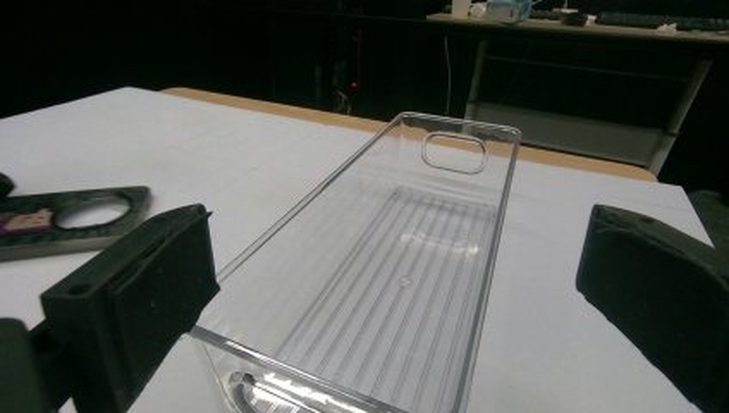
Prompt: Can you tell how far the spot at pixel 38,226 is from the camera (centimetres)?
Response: 28.1

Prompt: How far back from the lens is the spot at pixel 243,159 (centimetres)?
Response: 41.2

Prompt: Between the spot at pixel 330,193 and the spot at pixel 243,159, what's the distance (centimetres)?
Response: 22.3

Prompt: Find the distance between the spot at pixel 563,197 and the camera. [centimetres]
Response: 35.8

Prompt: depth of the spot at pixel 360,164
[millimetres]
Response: 256

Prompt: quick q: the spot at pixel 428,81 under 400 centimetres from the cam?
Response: yes

